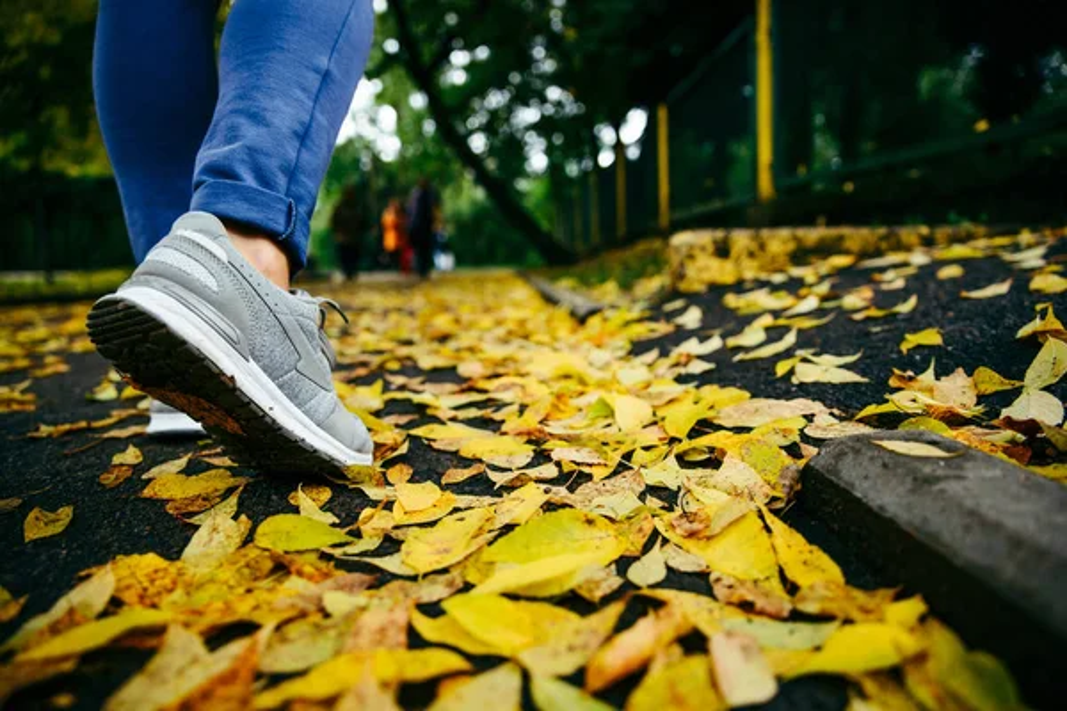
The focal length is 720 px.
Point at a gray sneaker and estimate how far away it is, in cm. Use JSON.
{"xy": [232, 351], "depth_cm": 51.2}
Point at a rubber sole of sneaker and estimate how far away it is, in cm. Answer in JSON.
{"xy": [205, 390], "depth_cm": 50.0}
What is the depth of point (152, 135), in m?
0.655
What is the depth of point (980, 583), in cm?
38.1
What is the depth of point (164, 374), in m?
0.495
